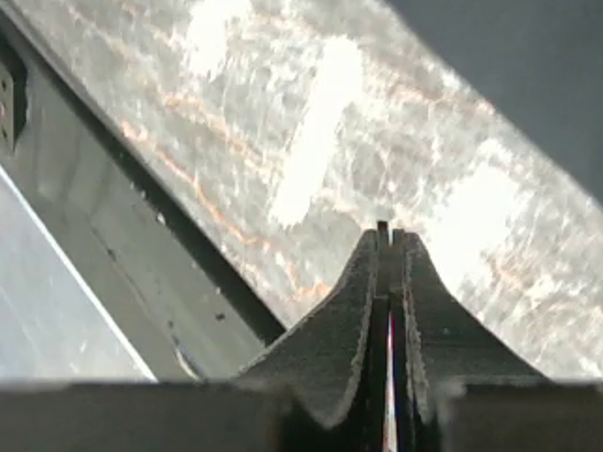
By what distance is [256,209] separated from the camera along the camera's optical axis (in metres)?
0.302

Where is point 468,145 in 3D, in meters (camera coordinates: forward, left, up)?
(0.204, -0.047, 0.023)

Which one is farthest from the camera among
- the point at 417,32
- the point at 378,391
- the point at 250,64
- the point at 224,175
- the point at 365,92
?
the point at 224,175

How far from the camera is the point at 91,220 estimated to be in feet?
1.429

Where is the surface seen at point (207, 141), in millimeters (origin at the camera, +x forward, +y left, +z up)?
(312, 38, 36)

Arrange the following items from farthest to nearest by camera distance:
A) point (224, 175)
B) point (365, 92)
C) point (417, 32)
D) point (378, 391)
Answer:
point (224, 175), point (365, 92), point (417, 32), point (378, 391)

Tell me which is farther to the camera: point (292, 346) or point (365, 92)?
point (365, 92)

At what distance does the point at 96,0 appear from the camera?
0.339 meters

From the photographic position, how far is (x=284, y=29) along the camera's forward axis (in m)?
0.245

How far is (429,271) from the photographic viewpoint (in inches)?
4.68

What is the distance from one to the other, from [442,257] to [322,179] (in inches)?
2.18

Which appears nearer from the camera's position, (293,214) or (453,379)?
(453,379)

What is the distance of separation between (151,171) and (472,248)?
19.4 cm

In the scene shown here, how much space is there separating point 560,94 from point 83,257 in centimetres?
35.3

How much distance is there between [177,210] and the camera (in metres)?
0.358

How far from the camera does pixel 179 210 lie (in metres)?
0.357

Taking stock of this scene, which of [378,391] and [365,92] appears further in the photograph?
[365,92]

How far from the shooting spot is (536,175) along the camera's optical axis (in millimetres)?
190

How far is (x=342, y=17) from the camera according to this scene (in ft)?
0.729

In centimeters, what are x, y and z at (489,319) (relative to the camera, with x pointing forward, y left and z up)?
(22.5, -5.8, -2.9)

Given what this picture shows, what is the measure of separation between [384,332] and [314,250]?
0.610ft

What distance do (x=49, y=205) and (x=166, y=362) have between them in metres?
0.128

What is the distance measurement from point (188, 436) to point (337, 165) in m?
0.220
